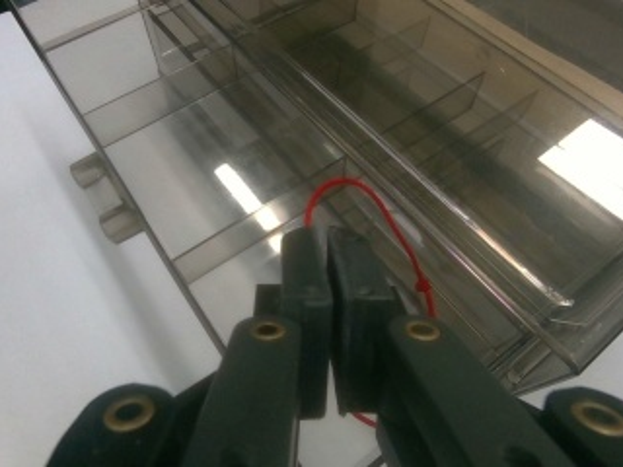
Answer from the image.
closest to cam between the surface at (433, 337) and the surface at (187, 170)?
The surface at (433, 337)
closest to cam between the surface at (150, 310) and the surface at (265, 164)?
The surface at (150, 310)
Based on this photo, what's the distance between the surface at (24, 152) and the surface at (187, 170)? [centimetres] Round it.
10 centimeters
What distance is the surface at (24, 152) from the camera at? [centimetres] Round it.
25 centimeters
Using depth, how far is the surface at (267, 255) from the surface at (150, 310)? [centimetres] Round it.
6 centimeters
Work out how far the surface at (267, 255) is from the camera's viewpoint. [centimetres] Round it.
22 centimeters
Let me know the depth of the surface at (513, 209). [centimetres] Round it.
23 centimeters
